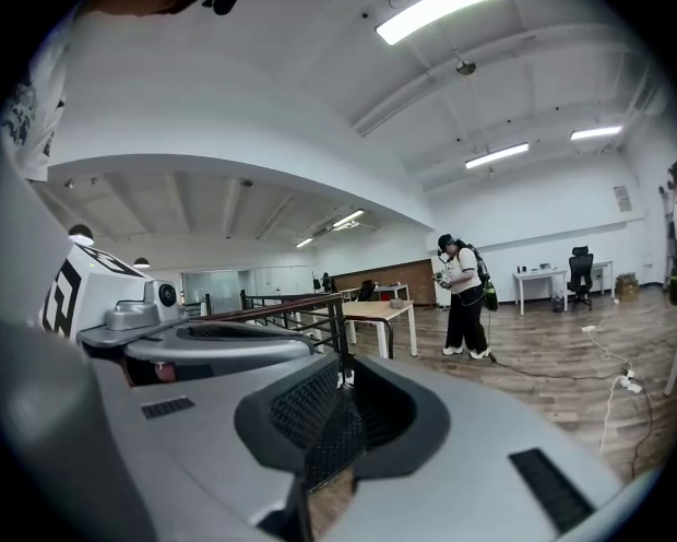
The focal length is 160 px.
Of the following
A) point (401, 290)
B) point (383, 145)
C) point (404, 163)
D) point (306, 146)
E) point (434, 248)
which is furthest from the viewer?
point (401, 290)

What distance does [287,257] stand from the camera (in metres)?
6.64

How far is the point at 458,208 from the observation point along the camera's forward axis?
356.3 centimetres

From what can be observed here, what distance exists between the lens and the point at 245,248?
20.651 ft

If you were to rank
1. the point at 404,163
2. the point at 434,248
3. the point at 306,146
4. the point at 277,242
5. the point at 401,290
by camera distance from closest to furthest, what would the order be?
the point at 306,146 < the point at 404,163 < the point at 434,248 < the point at 401,290 < the point at 277,242

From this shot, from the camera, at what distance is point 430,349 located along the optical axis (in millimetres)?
2011

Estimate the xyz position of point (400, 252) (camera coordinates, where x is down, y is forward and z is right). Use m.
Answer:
(-0.580, 5.057, 1.969)

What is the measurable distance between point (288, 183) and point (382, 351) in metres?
1.90

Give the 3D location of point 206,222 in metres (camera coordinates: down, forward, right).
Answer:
(-1.732, 4.801, -4.631)

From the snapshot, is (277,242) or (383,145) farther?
(277,242)

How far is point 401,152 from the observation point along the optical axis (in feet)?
9.14

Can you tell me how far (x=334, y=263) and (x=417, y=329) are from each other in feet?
14.91

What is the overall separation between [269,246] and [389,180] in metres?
5.54

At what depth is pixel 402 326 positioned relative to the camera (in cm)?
329.7

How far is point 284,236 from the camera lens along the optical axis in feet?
21.87

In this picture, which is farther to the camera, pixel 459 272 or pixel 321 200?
pixel 321 200

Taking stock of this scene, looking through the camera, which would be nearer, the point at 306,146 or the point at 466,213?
the point at 306,146

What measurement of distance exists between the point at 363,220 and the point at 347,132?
134.02 inches

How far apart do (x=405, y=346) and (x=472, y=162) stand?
10.891 ft

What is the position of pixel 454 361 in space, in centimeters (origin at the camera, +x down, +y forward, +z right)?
(105.4, 154.6, 136.6)

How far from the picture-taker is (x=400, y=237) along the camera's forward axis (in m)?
5.02

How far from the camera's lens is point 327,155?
1.69 metres

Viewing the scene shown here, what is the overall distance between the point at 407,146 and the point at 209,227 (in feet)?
22.19
